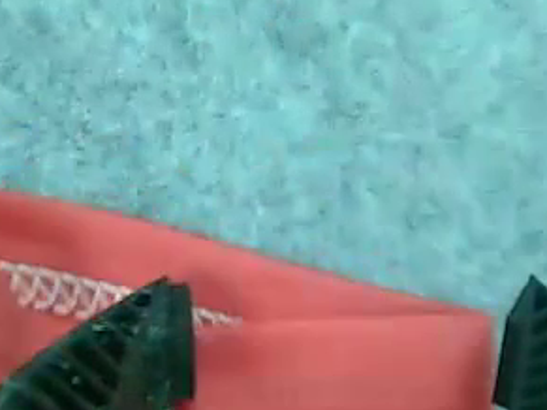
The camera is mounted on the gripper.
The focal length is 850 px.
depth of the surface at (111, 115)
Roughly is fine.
5 inches
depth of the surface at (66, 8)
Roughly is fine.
5 inches
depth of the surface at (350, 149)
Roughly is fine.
6 inches
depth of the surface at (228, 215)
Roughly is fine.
6 inches
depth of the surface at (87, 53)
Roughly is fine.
5 inches
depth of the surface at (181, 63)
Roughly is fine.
5 inches
